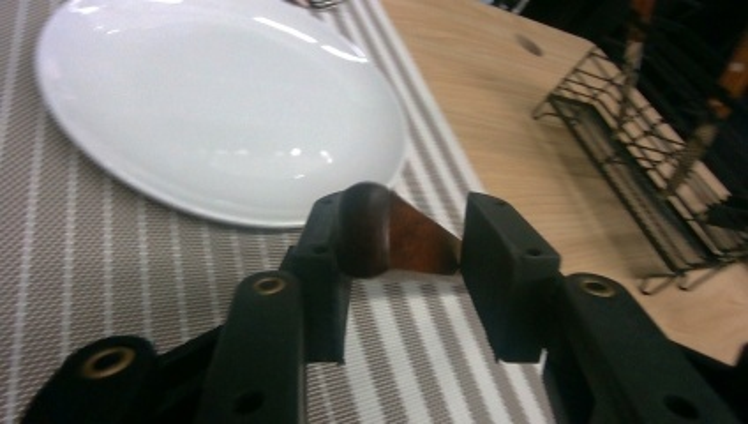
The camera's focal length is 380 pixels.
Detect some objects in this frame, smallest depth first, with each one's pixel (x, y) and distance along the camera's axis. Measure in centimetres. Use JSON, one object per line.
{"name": "striped placemat", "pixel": [85, 257], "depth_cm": 15.4}
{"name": "white plate", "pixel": [235, 112], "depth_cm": 22.9}

